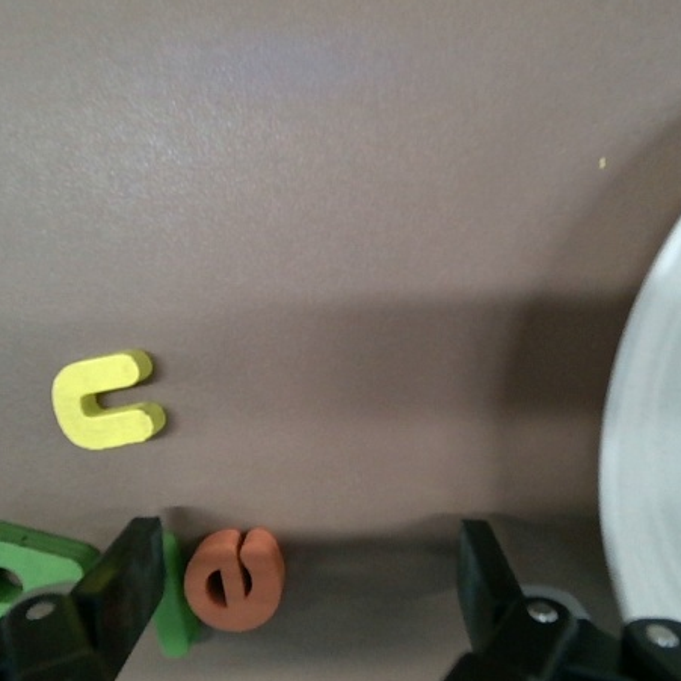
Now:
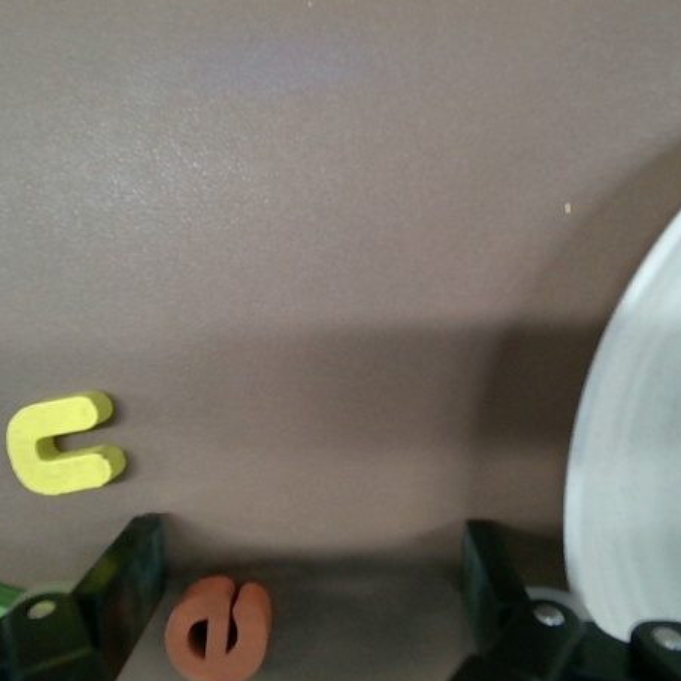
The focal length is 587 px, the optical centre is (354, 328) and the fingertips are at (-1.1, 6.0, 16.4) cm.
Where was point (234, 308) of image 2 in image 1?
[269, 267]
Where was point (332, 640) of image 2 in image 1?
[346, 600]
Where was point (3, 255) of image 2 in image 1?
[43, 217]
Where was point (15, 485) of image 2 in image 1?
[62, 440]
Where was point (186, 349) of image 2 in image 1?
[223, 308]
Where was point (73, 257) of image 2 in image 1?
[111, 218]
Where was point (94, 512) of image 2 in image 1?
[136, 467]
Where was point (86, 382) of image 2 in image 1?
[126, 342]
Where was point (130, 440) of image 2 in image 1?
[170, 397]
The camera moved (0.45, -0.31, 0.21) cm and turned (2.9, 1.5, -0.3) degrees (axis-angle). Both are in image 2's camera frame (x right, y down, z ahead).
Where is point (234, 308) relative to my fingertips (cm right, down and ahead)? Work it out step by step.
Same point in image 1: (269, 267)
Lens distortion: small
Without the rotation = (269, 267) rotated by (-2.9, -1.5, 0.3) degrees = (254, 296)
Disparity in x = 254 - 234 = 20 px
Pixels from centre = 254 - 354 = -100 px
Depth = (focal length · move right - pixels from centre · move ahead) / disparity = (587 · 0.45 - (-100) · 0.21) / 20 = (264.15 - (-21)) / 20 = 285.15 / 20 = 14.3 cm
Right of the camera = (x - centre x) · depth / focal length = (234 - 354) · 14.3 / 587 = -2.9 cm
Down from the camera = (y - centre y) · depth / focal length = (308 - 328) · 14.3 / 587 = -0.5 cm
From the fingertips = (right, down, depth) - fingertips = (-2.9, -0.5, 14.3) - (-1.1, 6.0, 16.4) = (-1.8, -6.5, -2.1) cm
Would the fingertips close on that exact spot? no
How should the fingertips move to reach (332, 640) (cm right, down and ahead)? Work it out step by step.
Same point in image 1: (346, 600)
Lens distortion: small
Without the rotation = (346, 600) rotated by (-2.9, -1.5, 0.3) degrees = (329, 637)
Disparity in x = 329 - 332 = -3 px, too small to triangulate
Estimated depth ≈ 15.0 cm
Right of the camera = (x - centre x) · depth / focal length = (332 - 354) · 15.0 / 587 = -0.6 cm
Down from the camera = (y - centre y) · depth / focal length = (640 - 328) · 15.0 / 587 = 8.0 cm
From the fingertips = (right, down, depth) - fingertips = (-0.6, 8.0, 15.0) - (-1.1, 6.0, 16.4) = (0.5, 2.0, -1.4) cm
Would the fingertips close on that exact spot? no
